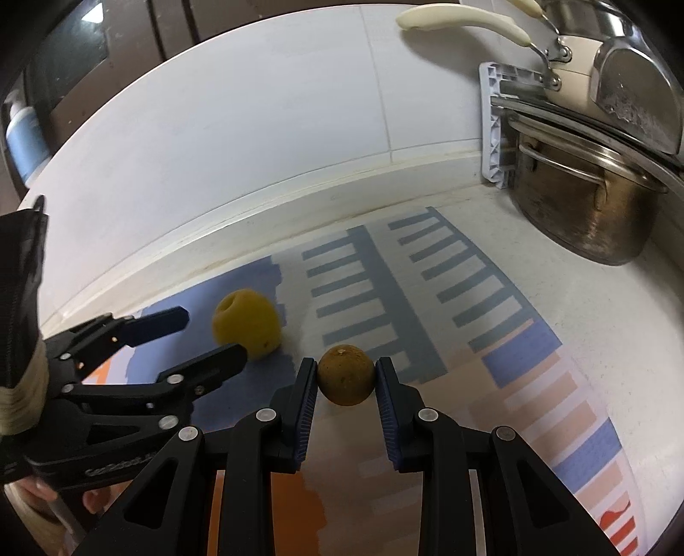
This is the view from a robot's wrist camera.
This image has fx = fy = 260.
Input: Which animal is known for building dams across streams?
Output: The beaver.
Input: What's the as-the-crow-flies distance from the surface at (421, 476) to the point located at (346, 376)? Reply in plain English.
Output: Between the surface at (421, 476) and the point located at (346, 376), the distance is 7.3 cm.
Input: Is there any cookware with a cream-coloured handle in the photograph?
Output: Yes, cookware with a cream-coloured handle is visible at the upper right.
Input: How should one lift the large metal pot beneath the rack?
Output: Hold it by its side handles.
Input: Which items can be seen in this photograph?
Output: The photograph shows black grippers, a round brown object, a yellow fruit-like object, a patterned mat, metal cookware on a rack, and a bottle with a blue label.
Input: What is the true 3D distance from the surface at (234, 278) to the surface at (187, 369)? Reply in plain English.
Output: Taking depth into account, the surface at (234, 278) and the surface at (187, 369) are 16.4 cm apart.
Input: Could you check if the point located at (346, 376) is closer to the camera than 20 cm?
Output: yes
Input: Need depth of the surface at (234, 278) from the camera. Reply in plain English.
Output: Measured from the camera, the surface at (234, 278) is 25.3 cm away.
